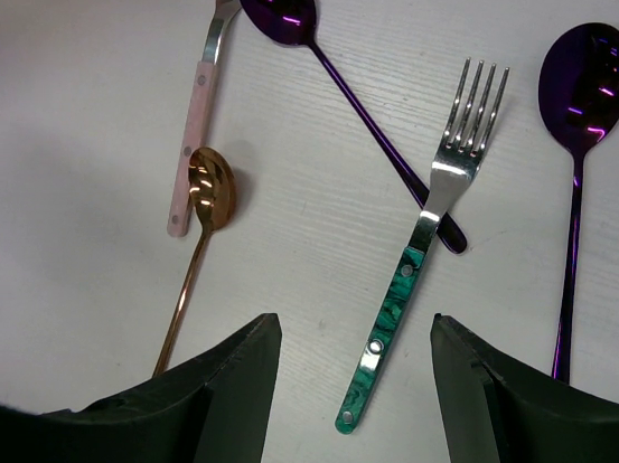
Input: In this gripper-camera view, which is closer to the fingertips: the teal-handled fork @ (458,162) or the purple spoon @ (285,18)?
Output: teal-handled fork
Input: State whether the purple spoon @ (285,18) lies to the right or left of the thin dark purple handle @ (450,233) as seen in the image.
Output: left
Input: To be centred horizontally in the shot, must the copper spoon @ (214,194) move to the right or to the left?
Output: right
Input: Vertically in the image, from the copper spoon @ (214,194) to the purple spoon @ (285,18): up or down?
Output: up
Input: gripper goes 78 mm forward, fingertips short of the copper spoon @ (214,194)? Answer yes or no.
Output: Yes
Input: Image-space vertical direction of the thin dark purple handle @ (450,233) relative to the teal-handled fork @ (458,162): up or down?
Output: down
